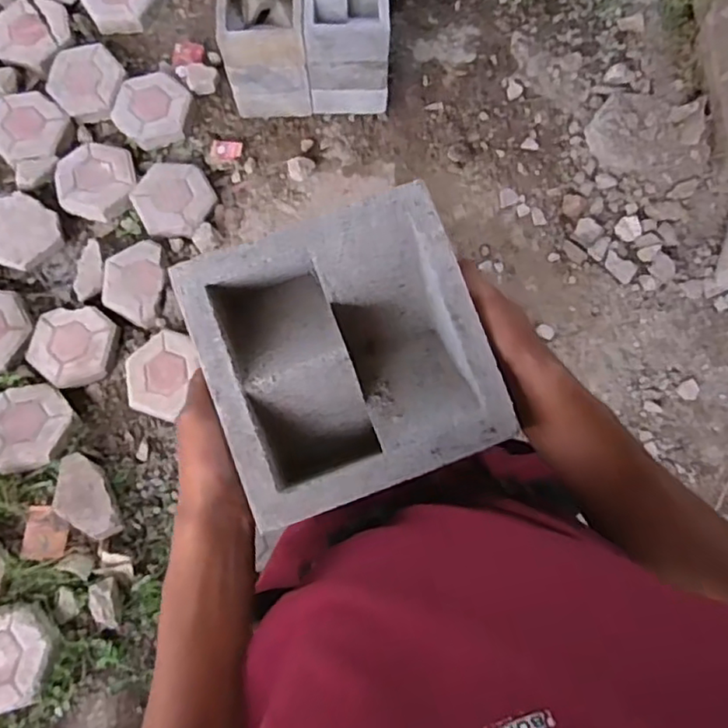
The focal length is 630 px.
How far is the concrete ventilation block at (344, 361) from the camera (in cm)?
47.0
